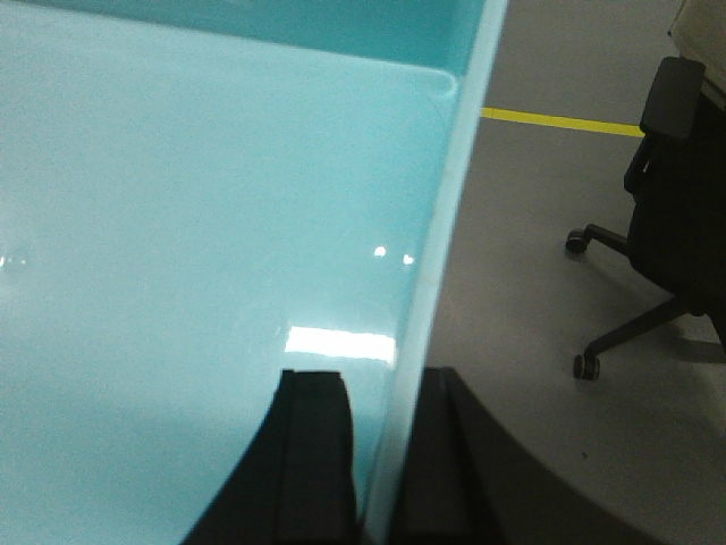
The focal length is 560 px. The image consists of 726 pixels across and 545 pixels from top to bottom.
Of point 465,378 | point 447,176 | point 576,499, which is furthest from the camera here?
point 465,378

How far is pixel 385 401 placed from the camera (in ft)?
0.56

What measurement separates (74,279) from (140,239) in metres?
0.03

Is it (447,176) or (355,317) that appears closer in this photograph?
(447,176)

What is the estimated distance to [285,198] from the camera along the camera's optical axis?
20.8 cm

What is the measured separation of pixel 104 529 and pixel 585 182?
148.3 centimetres

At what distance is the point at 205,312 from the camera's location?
0.630ft

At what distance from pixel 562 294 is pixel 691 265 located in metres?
0.48

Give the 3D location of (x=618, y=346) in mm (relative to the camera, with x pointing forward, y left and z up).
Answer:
(1399, -635, -229)

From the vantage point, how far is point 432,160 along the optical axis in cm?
21.1

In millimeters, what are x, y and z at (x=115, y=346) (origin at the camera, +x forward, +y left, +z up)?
(190, 83, -31)

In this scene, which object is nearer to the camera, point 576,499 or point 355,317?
point 576,499

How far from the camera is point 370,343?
182 mm

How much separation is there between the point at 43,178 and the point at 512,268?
4.253 ft

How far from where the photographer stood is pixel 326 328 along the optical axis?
0.610 ft

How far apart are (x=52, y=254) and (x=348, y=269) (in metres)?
0.11

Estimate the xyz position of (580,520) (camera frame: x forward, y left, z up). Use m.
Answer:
(0.067, -0.026, -0.032)

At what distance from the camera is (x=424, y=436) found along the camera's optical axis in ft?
0.30

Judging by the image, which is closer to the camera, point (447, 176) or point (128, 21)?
point (447, 176)

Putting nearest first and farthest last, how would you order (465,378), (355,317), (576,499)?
(576,499) → (355,317) → (465,378)

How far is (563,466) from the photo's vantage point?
49.47 inches

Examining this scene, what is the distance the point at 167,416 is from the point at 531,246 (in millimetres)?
1356

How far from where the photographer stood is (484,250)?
4.600ft
